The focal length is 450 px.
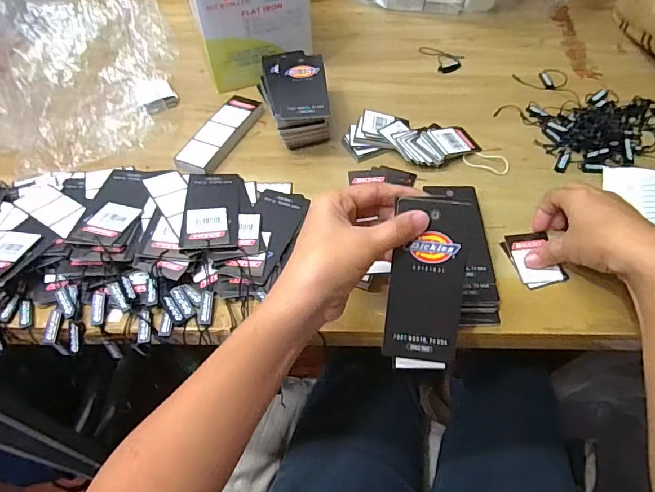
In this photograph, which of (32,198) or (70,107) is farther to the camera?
(70,107)

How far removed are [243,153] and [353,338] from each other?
237 mm

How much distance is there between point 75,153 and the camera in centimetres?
47.7

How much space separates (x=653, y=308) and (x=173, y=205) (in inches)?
15.14

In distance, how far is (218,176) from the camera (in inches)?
17.93

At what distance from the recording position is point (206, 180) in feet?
1.47

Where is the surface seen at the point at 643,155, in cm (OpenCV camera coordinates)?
(32.5, -9.3, 46.1)

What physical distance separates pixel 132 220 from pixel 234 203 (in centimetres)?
9.2

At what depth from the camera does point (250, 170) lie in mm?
465

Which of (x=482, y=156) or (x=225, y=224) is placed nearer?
(x=225, y=224)

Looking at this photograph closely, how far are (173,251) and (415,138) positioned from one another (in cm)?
26.2

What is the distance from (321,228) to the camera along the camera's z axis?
0.28 m

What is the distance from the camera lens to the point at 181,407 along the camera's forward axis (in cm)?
27.7

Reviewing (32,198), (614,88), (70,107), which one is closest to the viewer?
(32,198)

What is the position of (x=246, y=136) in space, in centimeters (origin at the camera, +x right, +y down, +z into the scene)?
(-9.0, -12.2, 49.8)

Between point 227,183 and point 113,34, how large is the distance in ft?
0.70

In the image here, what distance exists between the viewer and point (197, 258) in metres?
0.38

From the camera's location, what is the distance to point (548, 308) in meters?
0.36

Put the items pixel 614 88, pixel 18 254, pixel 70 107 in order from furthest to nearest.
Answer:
pixel 614 88
pixel 70 107
pixel 18 254

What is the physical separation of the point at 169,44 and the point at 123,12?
55mm

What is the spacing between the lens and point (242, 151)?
48.4 centimetres

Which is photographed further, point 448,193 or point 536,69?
point 536,69

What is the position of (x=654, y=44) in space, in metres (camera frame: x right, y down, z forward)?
(0.384, -0.236, 0.527)
